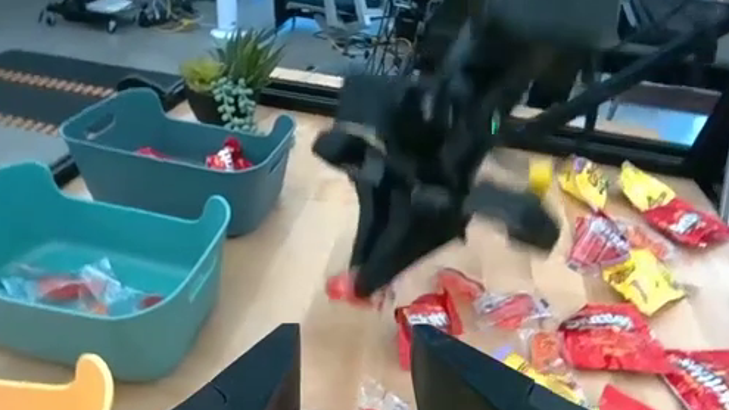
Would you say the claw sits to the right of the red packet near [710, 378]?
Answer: no
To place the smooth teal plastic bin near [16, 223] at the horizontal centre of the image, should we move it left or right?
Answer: right
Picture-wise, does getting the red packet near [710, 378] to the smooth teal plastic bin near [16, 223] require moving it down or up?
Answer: up
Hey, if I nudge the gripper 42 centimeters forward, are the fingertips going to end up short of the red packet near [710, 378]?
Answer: no
